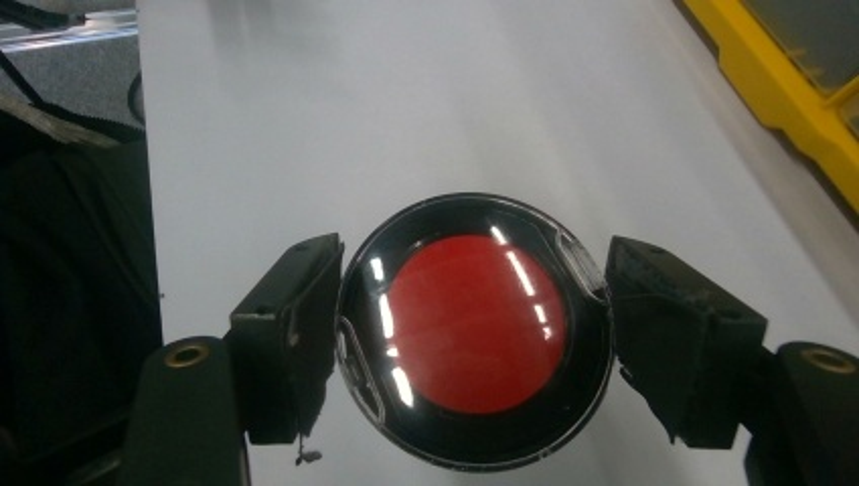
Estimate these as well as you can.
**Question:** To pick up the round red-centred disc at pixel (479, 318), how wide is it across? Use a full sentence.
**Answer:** To fit around the round red-centred disc at pixel (479, 318), the fingers should spread 3.4cm.

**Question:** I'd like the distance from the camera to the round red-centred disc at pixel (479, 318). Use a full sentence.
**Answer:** Seen from the camera, the round red-centred disc at pixel (479, 318) lies at a depth of 8.3cm.

